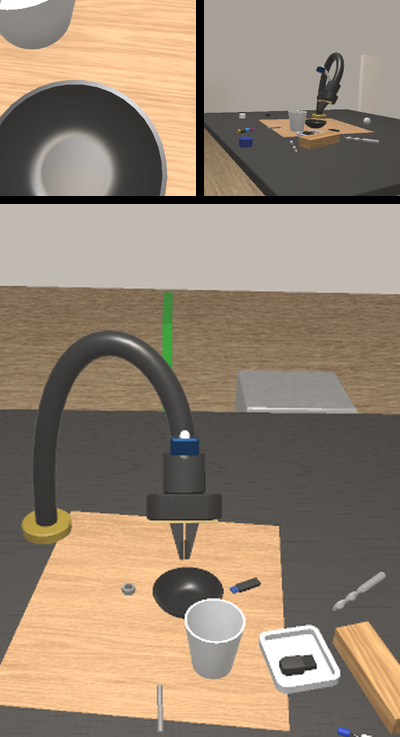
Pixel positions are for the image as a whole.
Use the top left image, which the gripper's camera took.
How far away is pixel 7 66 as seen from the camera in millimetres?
280

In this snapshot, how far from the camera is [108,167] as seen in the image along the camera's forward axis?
258mm

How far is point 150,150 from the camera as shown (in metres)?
0.244

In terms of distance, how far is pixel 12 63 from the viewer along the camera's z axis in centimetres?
28.1

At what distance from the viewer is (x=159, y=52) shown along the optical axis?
0.936 feet

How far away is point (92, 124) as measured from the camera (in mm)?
263

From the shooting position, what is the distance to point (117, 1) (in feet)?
0.970

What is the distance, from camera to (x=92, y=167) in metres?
0.258
